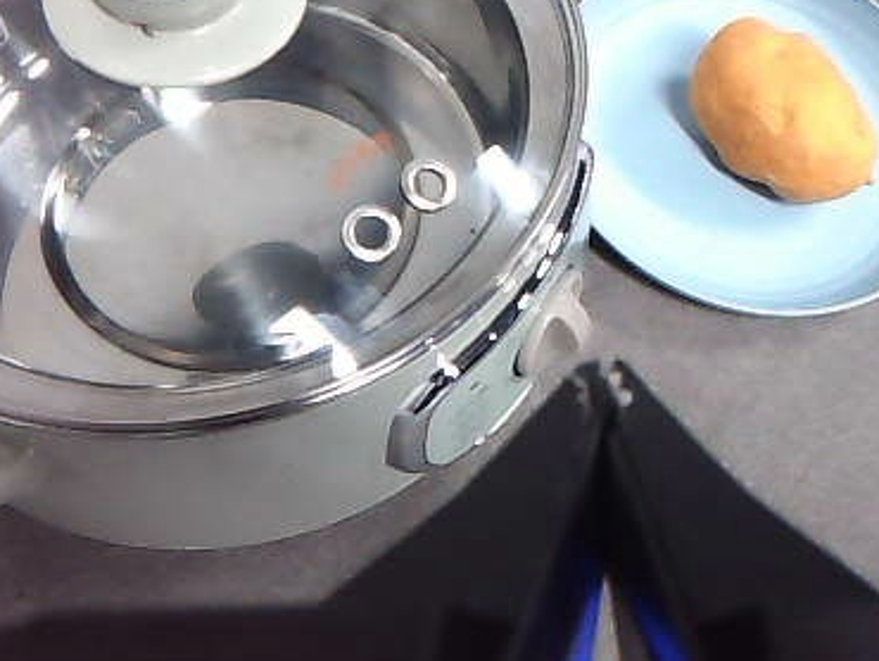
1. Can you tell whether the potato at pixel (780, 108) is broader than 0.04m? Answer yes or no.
Yes.
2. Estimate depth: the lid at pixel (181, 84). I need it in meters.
Roughly 0.302m.
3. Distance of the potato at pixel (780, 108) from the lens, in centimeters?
The potato at pixel (780, 108) sits about 46.5cm away.
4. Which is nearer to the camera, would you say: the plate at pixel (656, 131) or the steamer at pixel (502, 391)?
Should be the steamer.
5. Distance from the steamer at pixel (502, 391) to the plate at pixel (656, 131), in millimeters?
Around 184mm, point to point.
